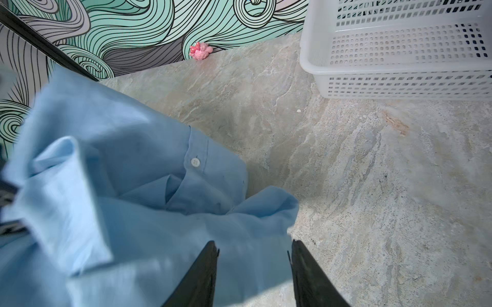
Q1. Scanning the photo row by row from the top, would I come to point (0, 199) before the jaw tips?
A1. Yes.

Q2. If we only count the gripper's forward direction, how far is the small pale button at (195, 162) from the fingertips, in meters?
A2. 0.126 m.

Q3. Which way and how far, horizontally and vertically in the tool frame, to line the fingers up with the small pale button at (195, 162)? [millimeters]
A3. Left 69 mm; down 22 mm.

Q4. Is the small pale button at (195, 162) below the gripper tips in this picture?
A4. No.

